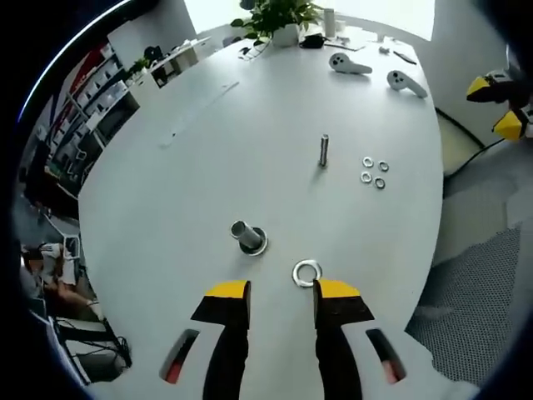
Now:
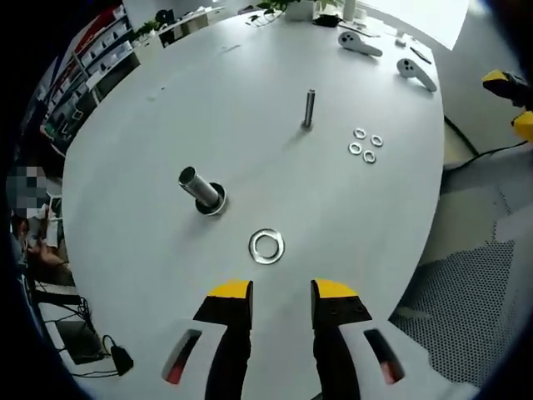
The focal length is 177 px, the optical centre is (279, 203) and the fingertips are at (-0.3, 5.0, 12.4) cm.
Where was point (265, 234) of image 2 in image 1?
[305, 264]
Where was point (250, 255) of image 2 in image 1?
[293, 281]
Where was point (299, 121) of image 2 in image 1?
[315, 161]
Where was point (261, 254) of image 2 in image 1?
[303, 280]
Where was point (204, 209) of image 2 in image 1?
[248, 250]
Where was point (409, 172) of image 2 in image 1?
[414, 189]
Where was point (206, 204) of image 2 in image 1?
[251, 246]
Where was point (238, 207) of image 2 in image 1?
[278, 245]
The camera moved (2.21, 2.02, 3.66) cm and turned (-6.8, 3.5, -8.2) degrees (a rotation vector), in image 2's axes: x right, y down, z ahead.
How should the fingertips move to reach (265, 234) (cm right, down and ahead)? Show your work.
In image 1: (305, 264)
Lens distortion: too large to triangulate
Estimated depth ≈ 17.0 cm
Right of the camera = (x - centre x) * depth / focal length = (265 - 279) * 17.0 / 177 = -1.3 cm
Down from the camera = (y - centre y) * depth / focal length = (234 - 203) * 17.0 / 177 = 3.0 cm
Offset = (right, down, depth) - fingertips = (-1.3, 3.0, 17.0) - (-0.3, 5.0, 12.4) = (-1.0, -2.0, 4.6) cm
Between the fingers? no
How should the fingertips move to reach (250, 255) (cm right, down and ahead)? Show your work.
In image 1: (293, 281)
Lens distortion: too large to triangulate
Estimated depth ≈ 16.4 cm
Right of the camera ≈ -2.8 cm
Down from the camera ≈ 5.1 cm
Offset = (right, down, depth) - fingertips = (-2.8, 5.1, 16.4) - (-0.3, 5.0, 12.4) = (-2.5, 0.1, 4.0) cm
Between the fingers? no
